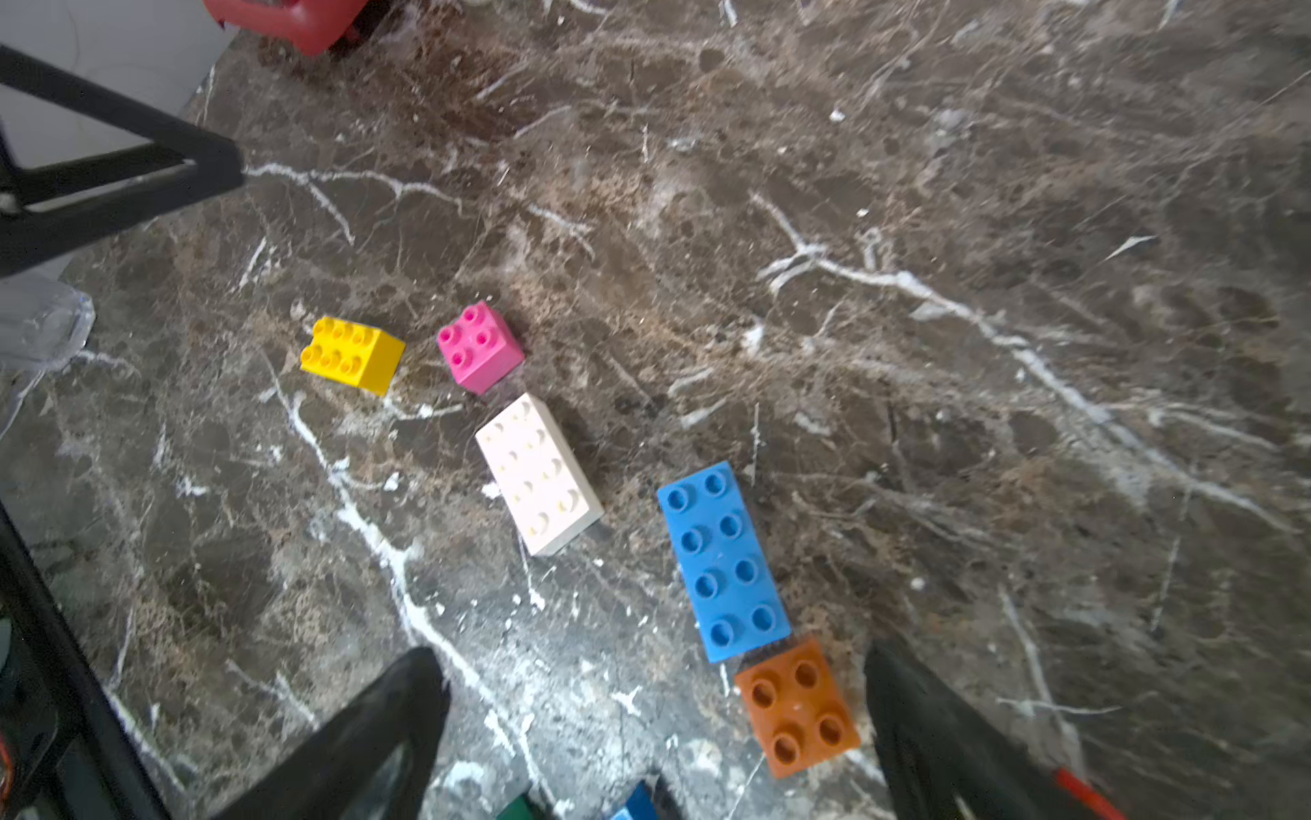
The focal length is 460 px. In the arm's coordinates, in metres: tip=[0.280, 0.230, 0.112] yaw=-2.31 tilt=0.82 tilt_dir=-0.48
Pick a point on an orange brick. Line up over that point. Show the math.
Orange brick: pixel (796, 708)
Spot straight below the gripper: (715, 630)
Offset right in the image ≈ 0.027 m
Offset up in the image ≈ -0.022 m
Image right, in the arm's axes = (cos(yaw), sin(yaw)) = (cos(-2.31), sin(-2.31)) = (-0.674, -0.739)
Image up, in the arm's axes = (-sin(yaw), cos(yaw)) = (0.739, -0.674)
Move = offset right × image right + offset up × image up = 0.027 × (-0.674, -0.739) + (-0.022) × (0.739, -0.674) = (-0.034, -0.005) m
Target = tip + move = (0.280, 0.230) + (-0.034, -0.005) = (0.246, 0.225) m
Distance to move = √((-0.034)² + (-0.005)²) = 0.034 m
Lined up already (within 0.02 m)? 0.034 ≥ 0.02, so no
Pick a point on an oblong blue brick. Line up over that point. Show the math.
Oblong blue brick: pixel (722, 561)
Spot straight below the gripper: (715, 630)
Offset right in the image ≈ 0.003 m
Offset up in the image ≈ 0.023 m
Image right, in the arm's axes = (cos(yaw), sin(yaw)) = (cos(-2.31), sin(-2.31)) = (-0.674, -0.739)
Image up, in the arm's axes = (-sin(yaw), cos(yaw)) = (0.739, -0.674)
Move = offset right × image right + offset up × image up = 0.003 × (-0.674, -0.739) + 0.023 × (0.739, -0.674) = (0.015, -0.018) m
Target = tip + move = (0.280, 0.230) + (0.015, -0.018) = (0.295, 0.212) m
Distance to move = √(0.015² + (-0.018)²) = 0.023 m
Lined up already (within 0.02 m)? 0.023 ≥ 0.02, so no
